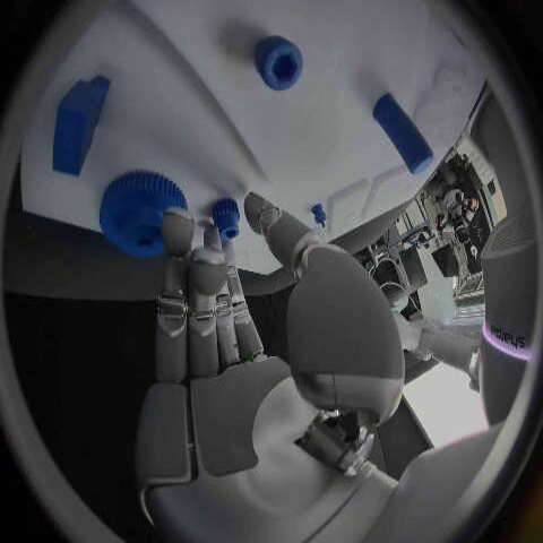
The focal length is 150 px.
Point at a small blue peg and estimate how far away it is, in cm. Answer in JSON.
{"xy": [226, 216], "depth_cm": 10.5}
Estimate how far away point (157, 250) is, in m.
0.095
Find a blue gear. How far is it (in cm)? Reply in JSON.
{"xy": [141, 210], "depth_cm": 6.6}
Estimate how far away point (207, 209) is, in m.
0.113
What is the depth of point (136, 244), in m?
0.078
